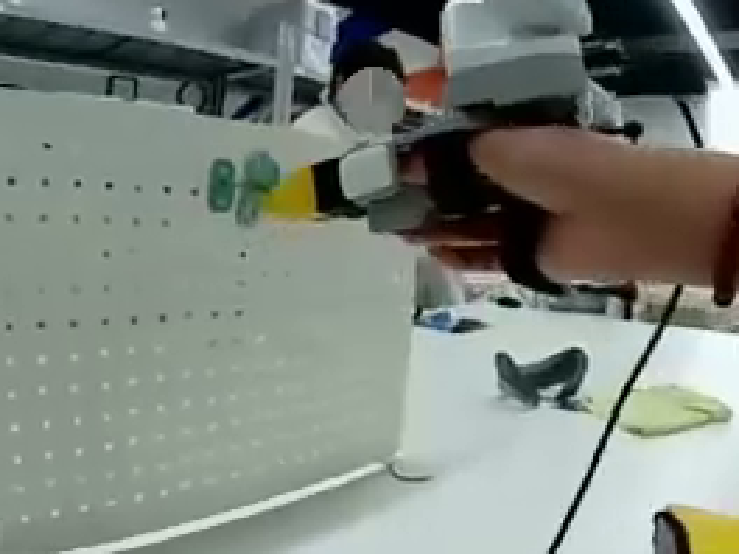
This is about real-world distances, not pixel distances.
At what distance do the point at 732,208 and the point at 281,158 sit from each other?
1.344 feet

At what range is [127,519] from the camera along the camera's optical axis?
44.6 centimetres

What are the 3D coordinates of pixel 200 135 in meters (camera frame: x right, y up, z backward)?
(-0.139, 0.116, -0.464)

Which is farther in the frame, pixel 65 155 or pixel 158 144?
pixel 158 144

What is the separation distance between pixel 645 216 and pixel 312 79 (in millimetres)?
3015

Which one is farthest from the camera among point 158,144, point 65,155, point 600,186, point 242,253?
point 242,253

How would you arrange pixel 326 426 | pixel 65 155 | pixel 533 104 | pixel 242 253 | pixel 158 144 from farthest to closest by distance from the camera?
pixel 326 426, pixel 242 253, pixel 158 144, pixel 65 155, pixel 533 104

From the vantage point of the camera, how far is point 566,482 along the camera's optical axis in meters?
0.652

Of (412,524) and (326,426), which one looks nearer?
(412,524)

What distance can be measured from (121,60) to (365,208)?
2751 mm

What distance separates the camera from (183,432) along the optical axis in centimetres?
48.3

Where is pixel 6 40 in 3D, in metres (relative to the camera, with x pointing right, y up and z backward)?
(-1.543, 1.011, -2.050)

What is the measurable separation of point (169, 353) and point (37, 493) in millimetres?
161

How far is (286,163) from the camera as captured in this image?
53.6 cm

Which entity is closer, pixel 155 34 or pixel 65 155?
pixel 65 155

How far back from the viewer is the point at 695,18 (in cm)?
340.0

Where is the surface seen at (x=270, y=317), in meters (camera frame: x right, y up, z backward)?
(-0.091, -0.038, -0.541)

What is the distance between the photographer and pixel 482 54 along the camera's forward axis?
248 millimetres

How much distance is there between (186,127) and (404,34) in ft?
14.878

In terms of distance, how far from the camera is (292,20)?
3.013m

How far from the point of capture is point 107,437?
0.430m

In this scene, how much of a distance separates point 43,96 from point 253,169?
198 millimetres

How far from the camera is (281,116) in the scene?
2.804 meters
